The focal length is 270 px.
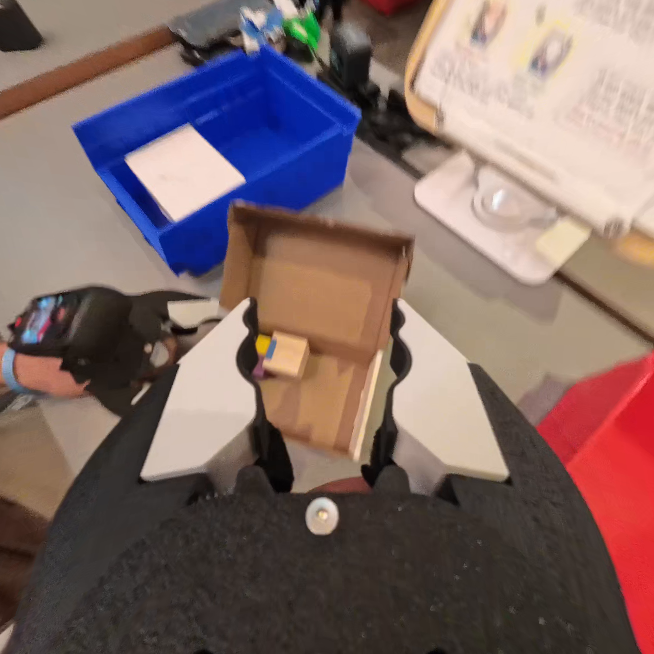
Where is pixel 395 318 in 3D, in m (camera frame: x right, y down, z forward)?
(0.031, -0.004, 0.125)

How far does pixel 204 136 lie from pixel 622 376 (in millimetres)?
594

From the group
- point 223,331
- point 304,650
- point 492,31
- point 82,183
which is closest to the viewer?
point 304,650

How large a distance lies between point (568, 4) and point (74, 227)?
599 millimetres

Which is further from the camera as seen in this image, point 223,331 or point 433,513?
point 223,331

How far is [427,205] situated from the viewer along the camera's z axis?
0.410m

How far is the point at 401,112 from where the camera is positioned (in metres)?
0.474

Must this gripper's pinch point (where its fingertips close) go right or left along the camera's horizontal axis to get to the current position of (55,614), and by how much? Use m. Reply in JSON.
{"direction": "left", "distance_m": 0.041}

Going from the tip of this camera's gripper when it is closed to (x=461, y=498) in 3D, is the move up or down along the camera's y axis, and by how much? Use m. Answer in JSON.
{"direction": "down", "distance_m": 0.050}

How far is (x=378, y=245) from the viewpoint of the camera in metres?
0.247

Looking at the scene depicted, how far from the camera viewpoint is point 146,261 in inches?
14.93

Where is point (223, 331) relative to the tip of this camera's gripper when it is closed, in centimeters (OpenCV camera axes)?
(-3.9, 1.7, -4.7)

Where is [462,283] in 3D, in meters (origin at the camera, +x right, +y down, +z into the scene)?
(0.180, -0.058, 0.366)

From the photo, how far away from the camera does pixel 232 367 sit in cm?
8.8

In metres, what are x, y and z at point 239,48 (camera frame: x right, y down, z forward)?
(-0.174, -0.551, 0.544)

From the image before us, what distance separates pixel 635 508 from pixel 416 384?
373mm

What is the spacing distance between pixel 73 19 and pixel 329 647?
3.292 ft

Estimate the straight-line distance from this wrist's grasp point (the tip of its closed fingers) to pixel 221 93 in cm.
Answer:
43.9

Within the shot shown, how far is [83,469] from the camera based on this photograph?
0.199ft

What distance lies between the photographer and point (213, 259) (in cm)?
36.4

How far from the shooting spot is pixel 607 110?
22.6 centimetres

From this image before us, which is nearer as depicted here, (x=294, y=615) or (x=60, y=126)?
(x=294, y=615)

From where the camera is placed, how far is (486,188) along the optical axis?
416 mm

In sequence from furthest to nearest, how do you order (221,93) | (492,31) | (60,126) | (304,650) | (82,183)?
(60,126) > (82,183) > (221,93) > (492,31) > (304,650)

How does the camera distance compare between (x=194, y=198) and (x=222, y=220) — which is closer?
(x=222, y=220)

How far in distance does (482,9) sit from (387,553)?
1.340ft

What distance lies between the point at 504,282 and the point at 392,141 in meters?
0.301
